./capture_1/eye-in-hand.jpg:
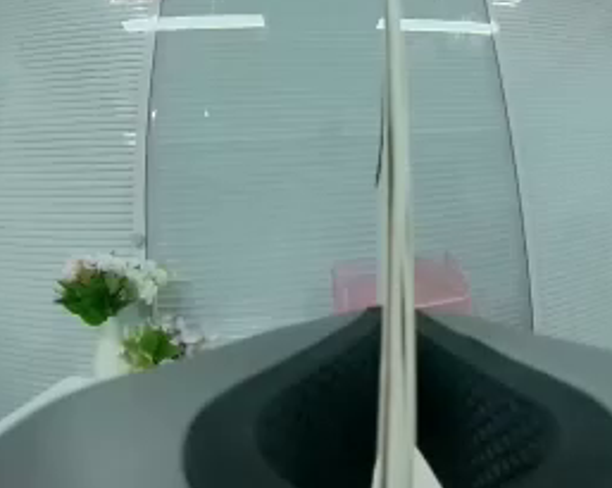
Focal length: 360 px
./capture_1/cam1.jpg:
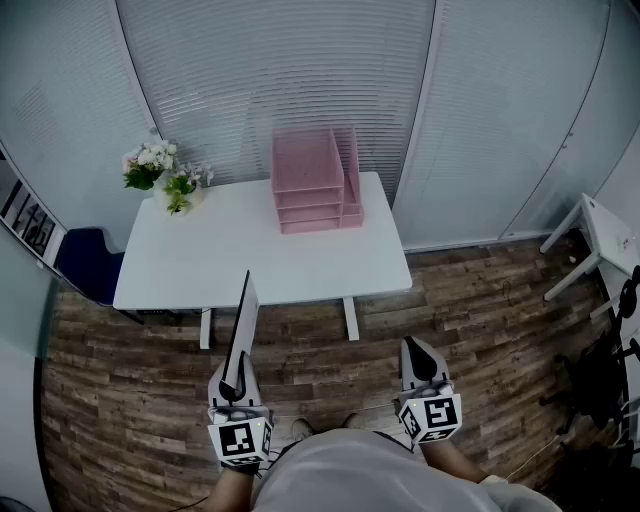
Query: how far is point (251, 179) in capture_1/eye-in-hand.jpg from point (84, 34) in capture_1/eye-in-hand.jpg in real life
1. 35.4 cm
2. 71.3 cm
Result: 2. 71.3 cm
